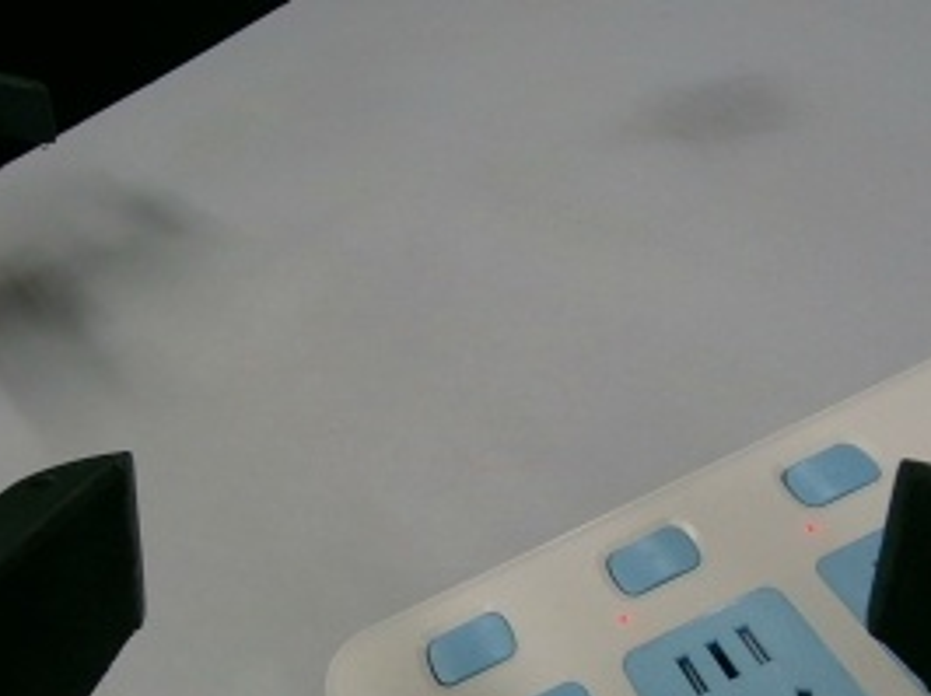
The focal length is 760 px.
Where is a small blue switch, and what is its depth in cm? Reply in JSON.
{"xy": [470, 648], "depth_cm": 15.7}
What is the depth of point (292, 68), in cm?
48.8
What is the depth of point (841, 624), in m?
0.138
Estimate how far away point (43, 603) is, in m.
0.070
